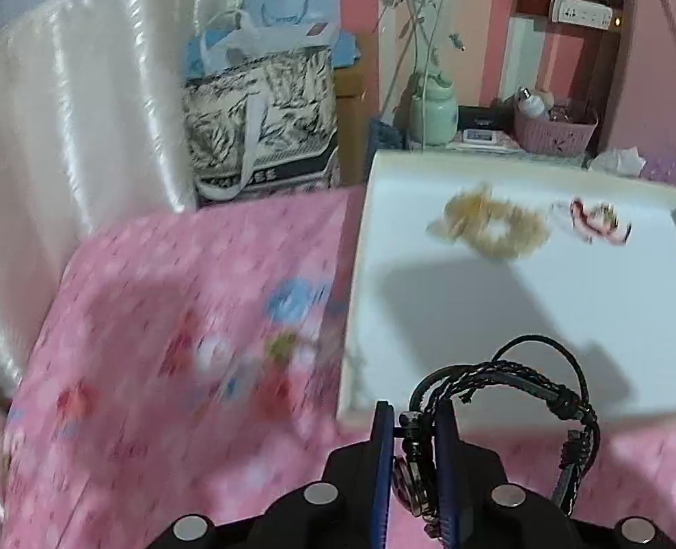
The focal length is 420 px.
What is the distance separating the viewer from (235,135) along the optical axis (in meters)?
0.552

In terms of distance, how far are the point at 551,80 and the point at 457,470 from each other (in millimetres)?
1060

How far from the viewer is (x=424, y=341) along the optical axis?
27.9cm

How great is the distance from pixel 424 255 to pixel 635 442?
211 mm

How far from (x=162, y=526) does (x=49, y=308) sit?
251mm

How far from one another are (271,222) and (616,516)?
346mm

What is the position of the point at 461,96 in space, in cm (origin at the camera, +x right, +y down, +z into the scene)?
(28.2, -43.7, 93.0)

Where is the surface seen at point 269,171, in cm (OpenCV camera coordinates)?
(-10.0, -14.7, 59.0)

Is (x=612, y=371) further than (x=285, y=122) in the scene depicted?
No

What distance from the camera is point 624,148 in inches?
31.24

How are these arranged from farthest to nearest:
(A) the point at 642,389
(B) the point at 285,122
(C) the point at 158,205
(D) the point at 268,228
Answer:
(B) the point at 285,122
(C) the point at 158,205
(D) the point at 268,228
(A) the point at 642,389

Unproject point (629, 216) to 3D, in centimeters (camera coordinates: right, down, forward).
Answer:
(27.5, -6.3, 33.3)

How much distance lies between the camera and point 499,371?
0.112m

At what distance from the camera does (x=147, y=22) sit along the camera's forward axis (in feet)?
1.053

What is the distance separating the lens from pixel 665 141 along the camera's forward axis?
757 mm

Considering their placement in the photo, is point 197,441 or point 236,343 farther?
point 236,343

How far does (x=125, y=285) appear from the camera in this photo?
34.0cm

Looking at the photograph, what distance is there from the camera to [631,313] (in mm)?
271

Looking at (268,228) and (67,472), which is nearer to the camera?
(67,472)

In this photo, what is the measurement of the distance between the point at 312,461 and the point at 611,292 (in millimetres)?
259

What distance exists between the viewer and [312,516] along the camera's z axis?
66 mm

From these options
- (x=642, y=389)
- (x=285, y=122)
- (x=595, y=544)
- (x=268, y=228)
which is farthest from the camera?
(x=285, y=122)

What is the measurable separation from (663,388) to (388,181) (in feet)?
0.945
